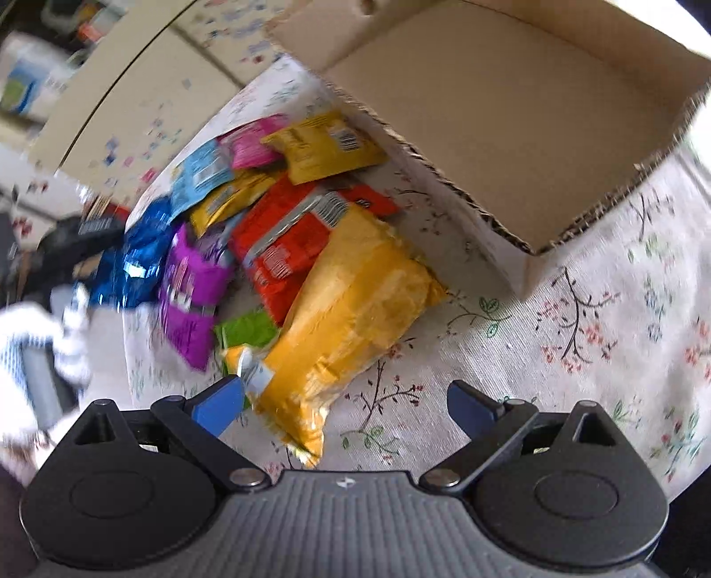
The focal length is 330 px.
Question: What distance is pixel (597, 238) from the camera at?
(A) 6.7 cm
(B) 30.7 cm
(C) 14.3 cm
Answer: C

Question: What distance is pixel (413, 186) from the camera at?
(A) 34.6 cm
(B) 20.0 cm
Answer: B

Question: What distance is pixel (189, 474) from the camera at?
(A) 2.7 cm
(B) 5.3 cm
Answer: B

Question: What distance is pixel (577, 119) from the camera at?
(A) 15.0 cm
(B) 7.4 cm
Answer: A

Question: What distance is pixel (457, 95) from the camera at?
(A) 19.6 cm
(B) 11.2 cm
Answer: A

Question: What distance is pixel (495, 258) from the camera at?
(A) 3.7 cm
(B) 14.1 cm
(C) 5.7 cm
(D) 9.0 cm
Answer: B

